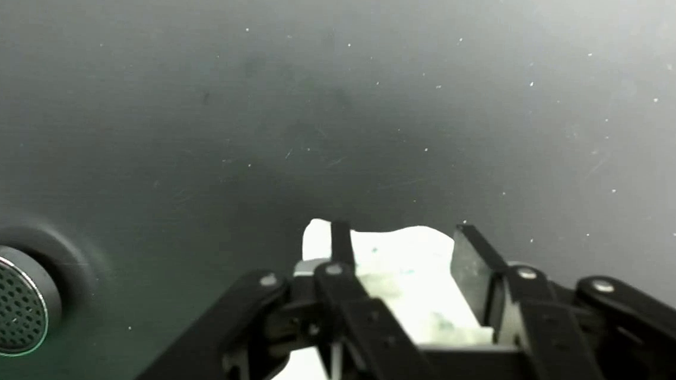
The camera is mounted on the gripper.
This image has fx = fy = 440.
Question: depth from camera for the spot at <152, 56>
(A) 52.1 cm
(B) 29.3 cm
Answer: B

Question: the camera and the spot at <232, 238> more than 79 cm apart?
(A) Yes
(B) No
Answer: B

Question: What's the 3D distance the spot at <162, 6> to the spot at <311, 321>?
(A) 6.9 cm
(B) 25.0 cm
(C) 13.2 cm
Answer: B

Question: Please determine how far apart the spot at <152, 56> and the spot at <22, 107> are.
(A) 11.2 cm
(B) 18.4 cm
Answer: A

Question: What's the depth to the spot at <162, 6>?
(A) 123.9 cm
(B) 28.3 cm
(C) 259.3 cm
(D) 59.2 cm
Answer: B

Question: Could you estimate how far the spot at <625, 74> is from the camera?
(A) 12.1 cm
(B) 17.9 cm
(C) 26.4 cm
Answer: C

